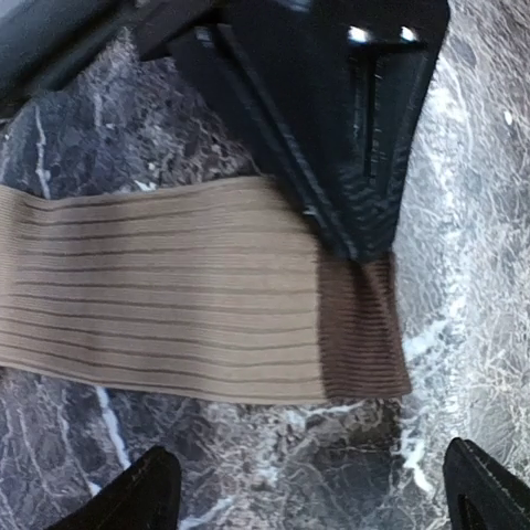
* **finger alignment to the tan ribbed fabric sock @ <199, 292>:** 1.5 inches to the left; 1.1 inches up
* **the tan ribbed fabric sock @ <199, 292> distance to camera:** 5.0 inches
